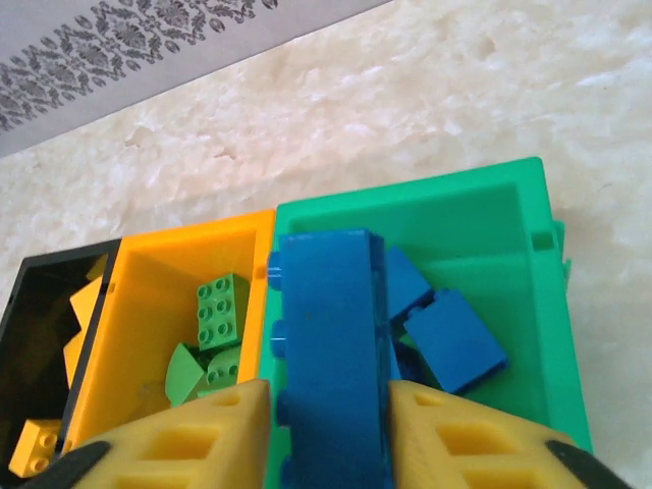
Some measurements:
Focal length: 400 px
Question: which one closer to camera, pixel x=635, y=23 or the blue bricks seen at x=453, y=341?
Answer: The blue bricks seen at x=453, y=341

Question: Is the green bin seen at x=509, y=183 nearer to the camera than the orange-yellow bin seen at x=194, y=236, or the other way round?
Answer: The green bin

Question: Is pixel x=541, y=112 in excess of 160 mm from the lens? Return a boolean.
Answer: True

